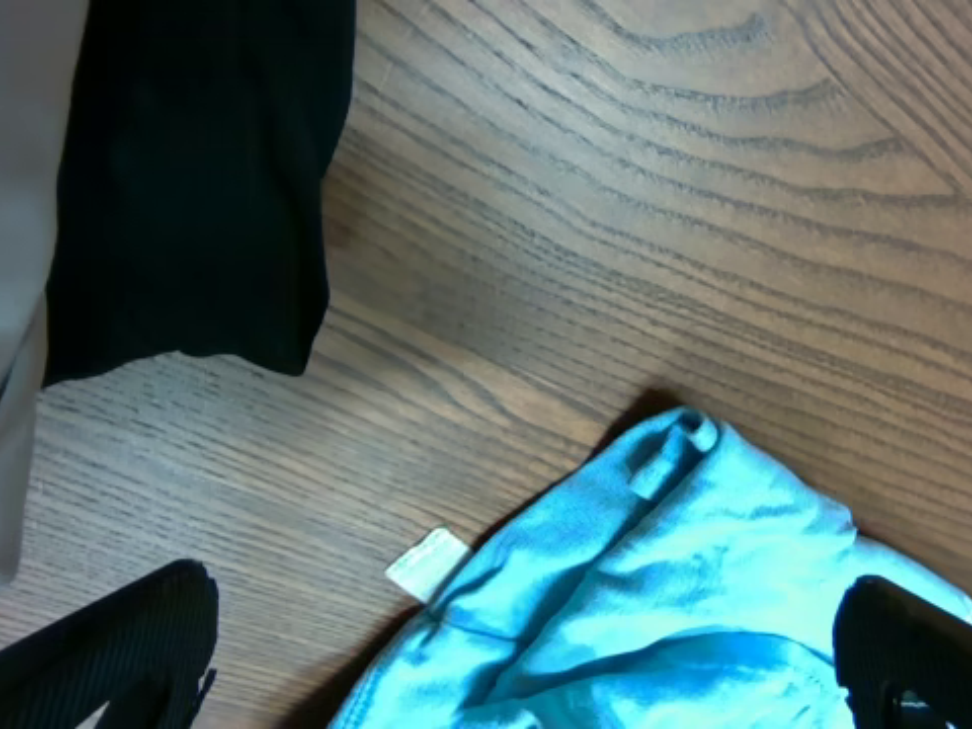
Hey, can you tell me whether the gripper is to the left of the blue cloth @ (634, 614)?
Yes.
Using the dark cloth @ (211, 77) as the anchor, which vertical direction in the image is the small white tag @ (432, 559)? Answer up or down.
Down.
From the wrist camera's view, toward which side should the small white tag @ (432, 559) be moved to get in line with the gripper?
Right.
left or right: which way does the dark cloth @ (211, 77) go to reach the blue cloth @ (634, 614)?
Right.
